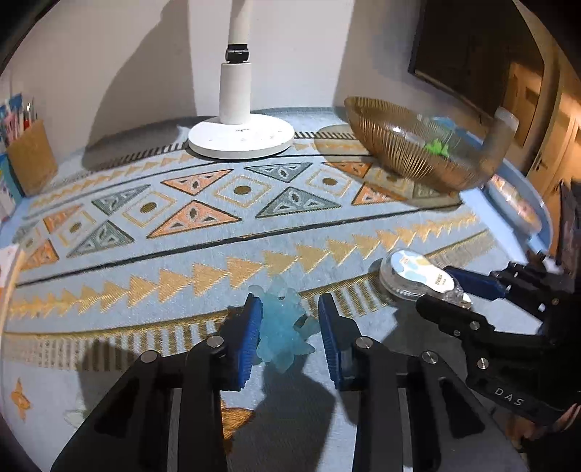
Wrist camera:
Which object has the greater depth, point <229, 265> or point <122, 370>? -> Point <229, 265>
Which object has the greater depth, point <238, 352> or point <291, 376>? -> Point <291, 376>
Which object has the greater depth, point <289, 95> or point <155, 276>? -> Point <289, 95>
